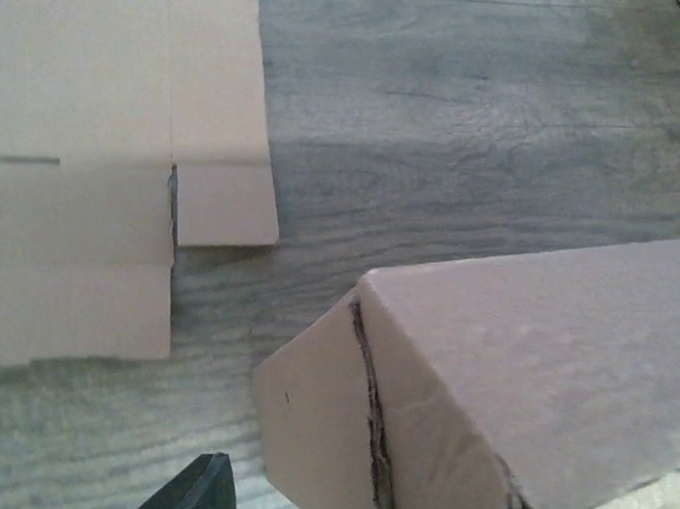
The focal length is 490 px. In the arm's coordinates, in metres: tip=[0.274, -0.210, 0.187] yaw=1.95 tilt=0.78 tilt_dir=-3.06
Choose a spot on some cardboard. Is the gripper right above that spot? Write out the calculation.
Cardboard: at (538, 386)
Going straight down, the gripper lands at: (248, 464)
Gap right in the image ≈ 0.032 m
Gap up in the image ≈ 0.016 m
Image right, in the arm's axes = (cos(yaw), sin(yaw)) = (cos(1.95), sin(1.95)) = (-0.370, 0.929)
Image up, in the arm's axes = (-sin(yaw), cos(yaw)) = (-0.929, -0.370)
Move = gap right · image right + gap up · image up = 0.032 · (-0.370, 0.929) + 0.016 · (-0.929, -0.370) = (-0.027, 0.024) m
Target = tip + move = (0.274, -0.210) + (-0.027, 0.024) = (0.247, -0.186) m
Distance to move = √((-0.027)² + 0.024²) = 0.036 m
Lined up (within 0.02 m)? 0.036 ≥ 0.02, so no
